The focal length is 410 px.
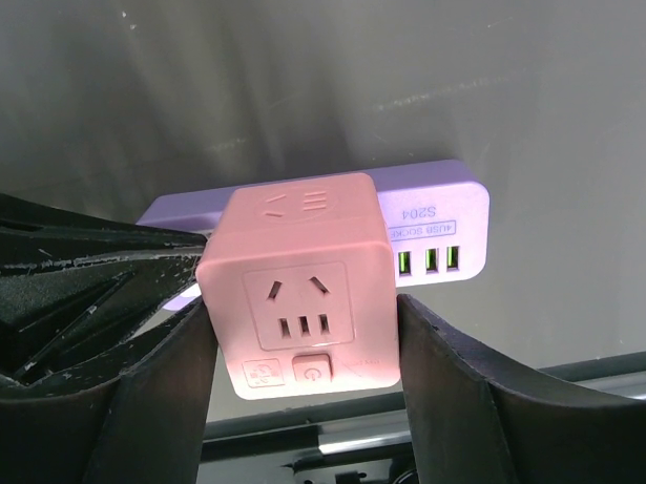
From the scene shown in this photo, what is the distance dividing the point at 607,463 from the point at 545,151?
0.600ft

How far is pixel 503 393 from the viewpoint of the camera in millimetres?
65

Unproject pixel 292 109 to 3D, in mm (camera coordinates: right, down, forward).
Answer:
(-14, -60, 188)

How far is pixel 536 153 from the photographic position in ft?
0.653

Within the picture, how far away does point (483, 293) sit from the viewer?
0.237 metres

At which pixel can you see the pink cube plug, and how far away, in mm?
[299, 295], 129 mm

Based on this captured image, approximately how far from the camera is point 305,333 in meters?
0.137

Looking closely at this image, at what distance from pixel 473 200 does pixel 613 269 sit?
11.7 centimetres

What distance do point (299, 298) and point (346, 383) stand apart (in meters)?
0.038

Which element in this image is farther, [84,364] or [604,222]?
[604,222]

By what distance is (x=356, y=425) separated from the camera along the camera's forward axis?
0.978ft

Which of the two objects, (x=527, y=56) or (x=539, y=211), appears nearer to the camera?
(x=527, y=56)

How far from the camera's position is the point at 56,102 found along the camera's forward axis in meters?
0.186

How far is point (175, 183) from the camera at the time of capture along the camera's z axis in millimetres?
204

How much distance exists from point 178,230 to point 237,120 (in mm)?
59

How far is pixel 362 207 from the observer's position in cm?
14.1

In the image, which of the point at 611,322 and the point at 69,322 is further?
the point at 611,322

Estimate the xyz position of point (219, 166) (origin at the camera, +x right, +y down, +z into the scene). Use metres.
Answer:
(-0.051, -0.037, 0.200)
